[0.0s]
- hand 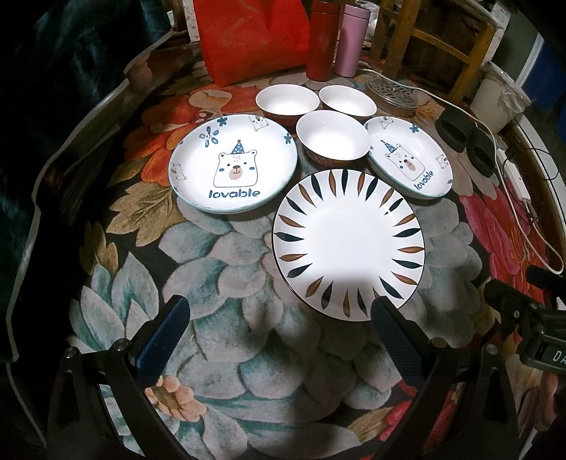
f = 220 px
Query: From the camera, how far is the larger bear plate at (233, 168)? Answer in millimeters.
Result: 307
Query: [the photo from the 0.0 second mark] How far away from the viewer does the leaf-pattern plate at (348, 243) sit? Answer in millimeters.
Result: 271
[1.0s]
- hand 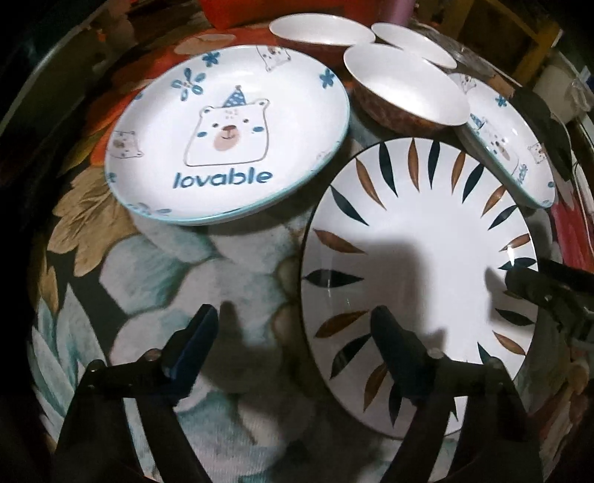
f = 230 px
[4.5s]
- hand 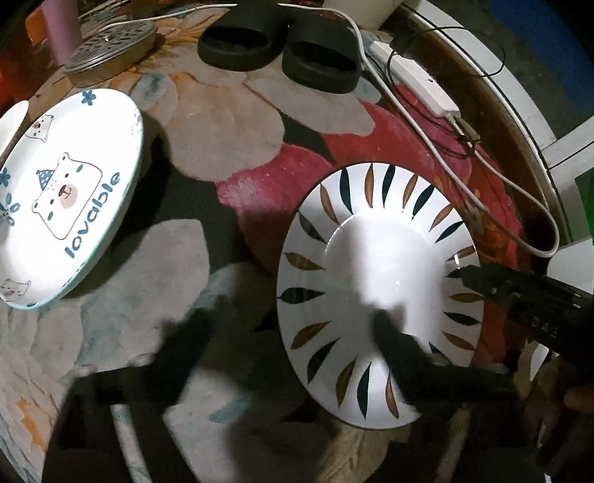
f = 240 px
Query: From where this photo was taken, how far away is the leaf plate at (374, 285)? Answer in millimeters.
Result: 168
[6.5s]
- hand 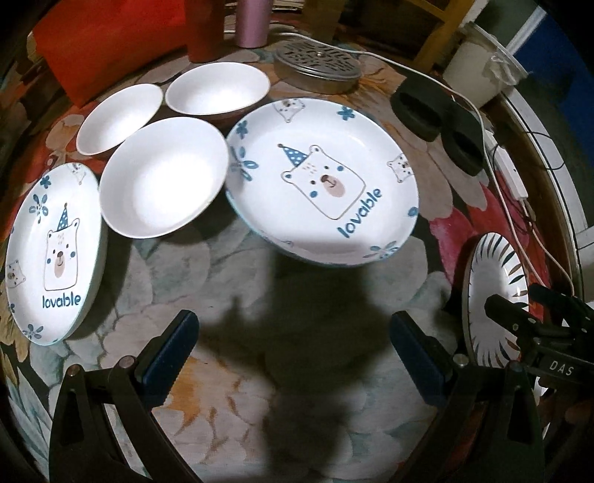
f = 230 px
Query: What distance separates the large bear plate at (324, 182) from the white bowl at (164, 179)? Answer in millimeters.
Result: 151
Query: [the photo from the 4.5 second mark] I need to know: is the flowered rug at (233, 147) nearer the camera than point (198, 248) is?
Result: no
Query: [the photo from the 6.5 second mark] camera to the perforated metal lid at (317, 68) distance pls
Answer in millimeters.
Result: 238
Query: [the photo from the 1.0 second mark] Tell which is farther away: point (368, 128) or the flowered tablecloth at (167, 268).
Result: point (368, 128)
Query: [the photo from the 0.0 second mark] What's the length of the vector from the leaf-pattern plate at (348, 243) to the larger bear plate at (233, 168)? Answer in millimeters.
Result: 197
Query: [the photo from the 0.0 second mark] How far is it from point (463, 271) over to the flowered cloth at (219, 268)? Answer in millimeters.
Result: 373
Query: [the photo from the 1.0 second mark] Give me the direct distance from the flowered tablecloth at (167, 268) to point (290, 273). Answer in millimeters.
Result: 83
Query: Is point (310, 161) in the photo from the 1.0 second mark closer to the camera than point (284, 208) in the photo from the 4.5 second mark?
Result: yes
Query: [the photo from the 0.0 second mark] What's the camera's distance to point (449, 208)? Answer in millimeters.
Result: 305
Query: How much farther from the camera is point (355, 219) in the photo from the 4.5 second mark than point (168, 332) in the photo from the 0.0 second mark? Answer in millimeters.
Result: 96
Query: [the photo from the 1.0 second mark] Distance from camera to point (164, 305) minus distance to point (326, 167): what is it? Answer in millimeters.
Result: -28
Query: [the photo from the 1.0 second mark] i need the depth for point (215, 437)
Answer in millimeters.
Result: 106
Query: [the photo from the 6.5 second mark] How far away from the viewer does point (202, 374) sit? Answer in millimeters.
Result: 152
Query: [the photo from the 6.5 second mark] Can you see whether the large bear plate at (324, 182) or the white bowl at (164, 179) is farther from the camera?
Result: large bear plate
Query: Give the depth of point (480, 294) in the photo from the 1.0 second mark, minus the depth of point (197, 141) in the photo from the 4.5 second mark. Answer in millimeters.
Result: -35
